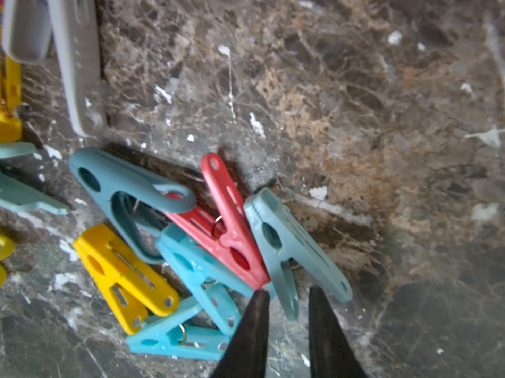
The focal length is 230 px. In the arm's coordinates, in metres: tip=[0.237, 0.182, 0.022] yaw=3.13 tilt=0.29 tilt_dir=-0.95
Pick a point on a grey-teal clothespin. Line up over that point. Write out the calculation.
Grey-teal clothespin: at (291, 235)
Spot straight below the gripper: (289, 296)
Error right in the picture ≈ 0.001 m
Error up in the picture ≈ 0.027 m
Picture right, in the arm's axes = (cos(yaw), sin(yaw)) = (cos(3.13), sin(3.13)) = (-1.000, 0.012)
Picture up, in the arm's axes = (-sin(yaw), cos(yaw)) = (-0.012, -1.000)
Move = error right · picture right + error up · picture up = 0.001 · (-1.000, 0.012) + 0.027 · (-0.012, -1.000) = (-0.001, -0.027) m
New position = tip + move = (0.237, 0.182) + (-0.001, -0.027) = (0.236, 0.155) m
Distance to move = √((-0.001)² + (-0.027)²) = 0.027 m
Lined up before the move (within 0.02 m)? 0.027 ≥ 0.02, so no
